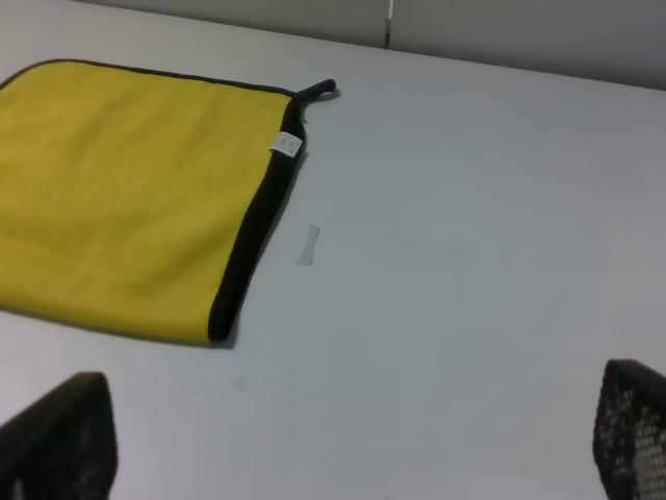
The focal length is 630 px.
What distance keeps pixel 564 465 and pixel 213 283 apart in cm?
24.4

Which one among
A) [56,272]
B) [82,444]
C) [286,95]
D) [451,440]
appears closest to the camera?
[82,444]

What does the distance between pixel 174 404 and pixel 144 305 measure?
70mm

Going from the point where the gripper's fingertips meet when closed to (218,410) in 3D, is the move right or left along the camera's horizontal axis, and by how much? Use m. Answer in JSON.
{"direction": "left", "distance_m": 0.073}

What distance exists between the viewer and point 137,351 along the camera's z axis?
16.18 inches

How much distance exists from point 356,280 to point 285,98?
0.661 ft

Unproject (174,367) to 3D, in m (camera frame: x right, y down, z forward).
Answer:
(-0.102, 0.074, 0.404)

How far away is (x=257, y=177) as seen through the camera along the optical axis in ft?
1.626

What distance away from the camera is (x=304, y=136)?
548 millimetres

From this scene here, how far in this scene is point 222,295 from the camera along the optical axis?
1.376 ft

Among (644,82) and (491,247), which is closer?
(491,247)

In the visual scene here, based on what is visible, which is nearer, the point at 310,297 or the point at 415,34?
the point at 310,297

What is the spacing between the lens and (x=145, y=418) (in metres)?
0.381

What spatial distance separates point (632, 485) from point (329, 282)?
0.343 m

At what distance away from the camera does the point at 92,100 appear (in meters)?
0.552

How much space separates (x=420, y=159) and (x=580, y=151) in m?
0.140

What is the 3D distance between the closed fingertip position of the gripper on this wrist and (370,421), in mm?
274

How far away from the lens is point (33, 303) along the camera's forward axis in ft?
1.375

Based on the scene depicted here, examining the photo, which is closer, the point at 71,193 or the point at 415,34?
the point at 71,193

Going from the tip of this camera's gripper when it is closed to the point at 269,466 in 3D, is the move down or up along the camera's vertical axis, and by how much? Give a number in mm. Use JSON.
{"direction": "down", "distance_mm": 93}

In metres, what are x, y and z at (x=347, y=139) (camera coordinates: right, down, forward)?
(0.010, -0.099, 0.558)

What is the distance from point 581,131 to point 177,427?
1.398ft

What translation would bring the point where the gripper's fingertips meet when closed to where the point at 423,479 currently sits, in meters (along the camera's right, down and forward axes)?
(0.047, 0.100, 0.242)

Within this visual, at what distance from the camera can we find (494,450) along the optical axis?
0.374 metres

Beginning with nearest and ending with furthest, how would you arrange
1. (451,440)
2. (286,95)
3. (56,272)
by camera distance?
(451,440), (56,272), (286,95)

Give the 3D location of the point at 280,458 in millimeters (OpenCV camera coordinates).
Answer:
(-32, 120, 367)

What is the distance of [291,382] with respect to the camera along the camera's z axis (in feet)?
1.309
